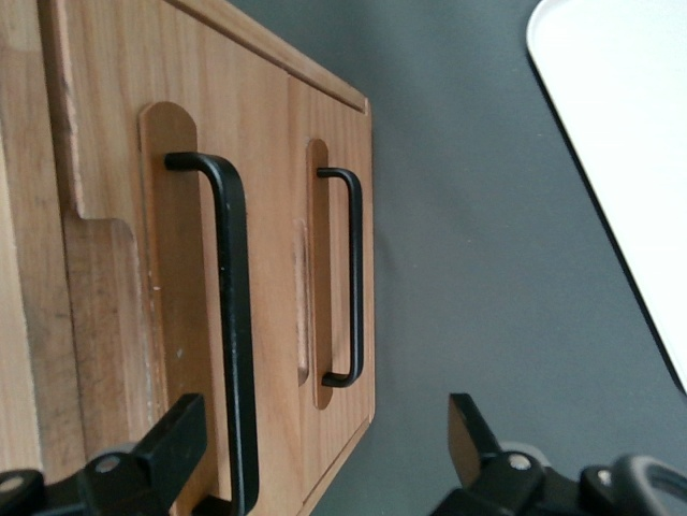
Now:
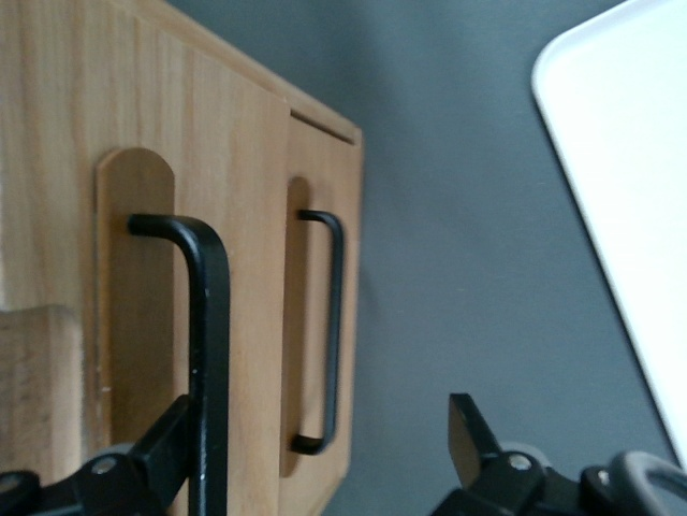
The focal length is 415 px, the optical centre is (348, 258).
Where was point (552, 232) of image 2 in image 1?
[552, 181]
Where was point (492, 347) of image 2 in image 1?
[501, 293]
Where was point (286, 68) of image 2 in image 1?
[295, 47]
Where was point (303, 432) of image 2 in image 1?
[332, 370]
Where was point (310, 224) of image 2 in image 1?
[329, 181]
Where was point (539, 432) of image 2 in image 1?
[549, 368]
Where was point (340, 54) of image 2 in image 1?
[345, 29]
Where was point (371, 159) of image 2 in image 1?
[380, 126]
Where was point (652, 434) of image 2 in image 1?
[653, 362]
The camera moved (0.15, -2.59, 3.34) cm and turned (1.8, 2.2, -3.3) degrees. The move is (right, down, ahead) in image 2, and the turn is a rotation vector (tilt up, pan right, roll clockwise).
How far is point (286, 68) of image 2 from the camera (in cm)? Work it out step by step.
Same point in image 1: (295, 47)
Lens distortion: small
Corrected for the turn = (295, 47) rotated by (-1.8, -2.2, 3.3) degrees = (291, 59)
Disparity in y = 59 − 68 = -9 px, too small to triangulate
Estimated depth ≈ 41.1 cm
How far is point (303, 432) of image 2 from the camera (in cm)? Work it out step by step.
Same point in image 1: (332, 370)
Lens distortion: small
Corrected for the turn = (332, 370) rotated by (-1.8, -2.2, 3.3) degrees = (309, 383)
Disparity in y = 383 − 432 = -49 px
Pixels from centre = 383 − 258 = 125 px
Depth = (focal length × move down − pixels from centre × move ahead) ÷ disparity = (415 × (-2.59) − 125 × 3.34) ÷ (-49) = (-1074.85 − 417.5) ÷ (-49) = -1492.35 ÷ (-49) = 30.5 cm
